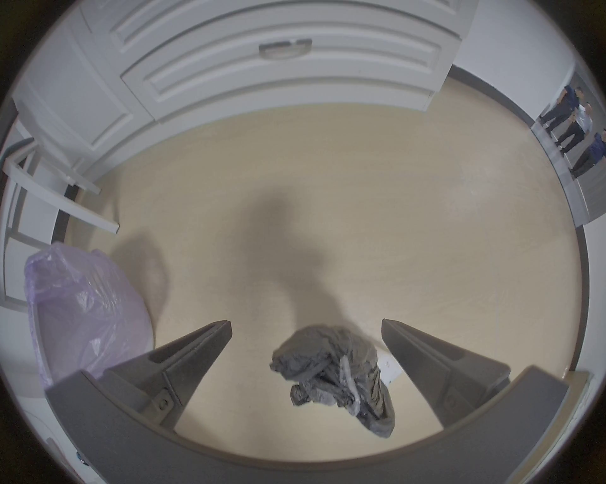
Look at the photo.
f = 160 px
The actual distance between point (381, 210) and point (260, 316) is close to 0.266 m.
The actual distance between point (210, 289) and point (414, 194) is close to 0.414 m.
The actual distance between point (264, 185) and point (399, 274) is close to 0.284 m.
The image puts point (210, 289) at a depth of 0.248 m.
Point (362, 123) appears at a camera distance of 0.337 m.
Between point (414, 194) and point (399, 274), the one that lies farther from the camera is point (414, 194).
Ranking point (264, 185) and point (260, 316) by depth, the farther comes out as point (264, 185).
